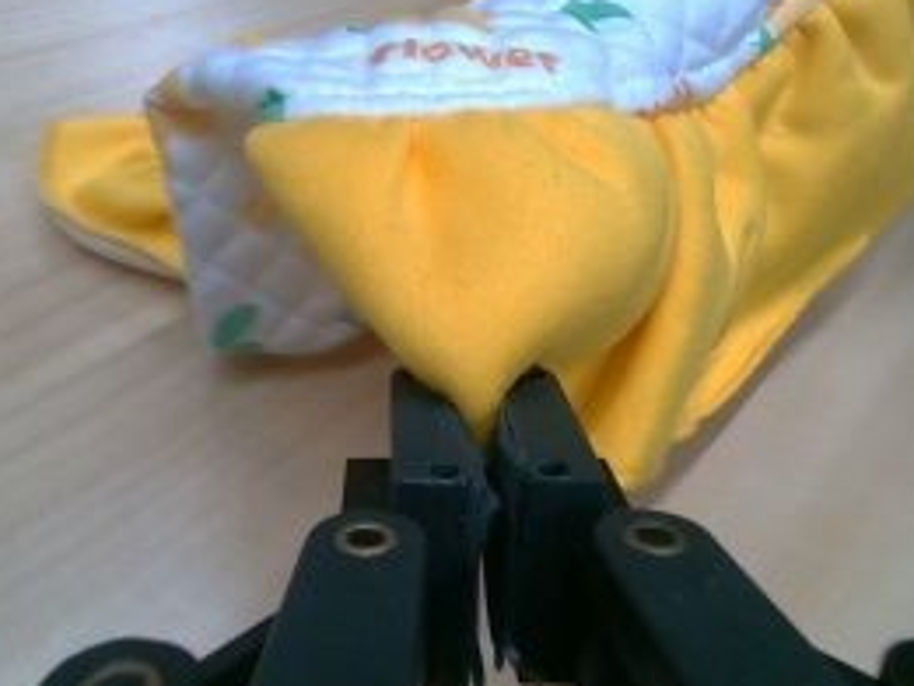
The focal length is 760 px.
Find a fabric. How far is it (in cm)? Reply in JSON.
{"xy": [562, 176], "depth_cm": 10.5}
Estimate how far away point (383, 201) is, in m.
0.10
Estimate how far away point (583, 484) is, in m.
0.08
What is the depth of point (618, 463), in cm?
13.8
